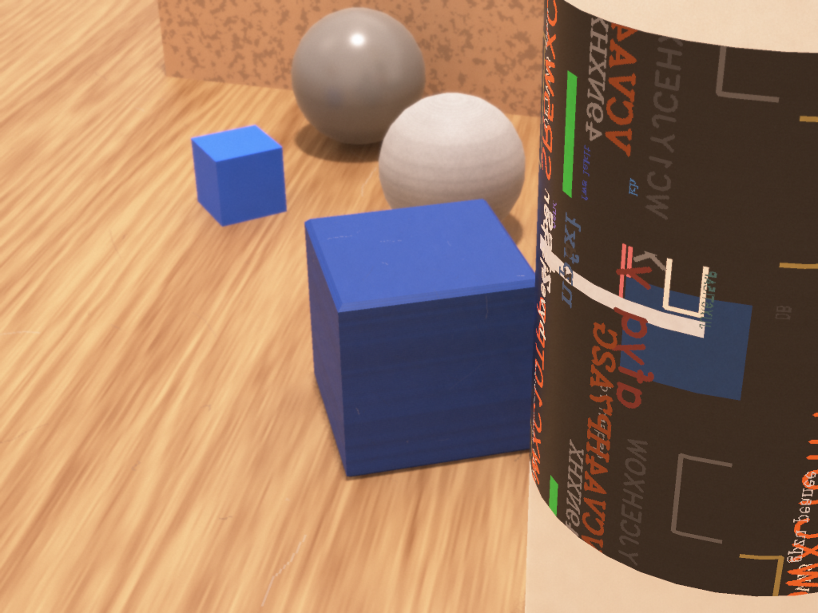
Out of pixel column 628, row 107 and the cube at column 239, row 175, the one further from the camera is the cube at column 239, row 175.
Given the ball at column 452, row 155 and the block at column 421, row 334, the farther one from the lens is the ball.
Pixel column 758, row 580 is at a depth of 0.17 m.
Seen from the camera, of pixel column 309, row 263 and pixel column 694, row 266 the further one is pixel column 309, row 263.
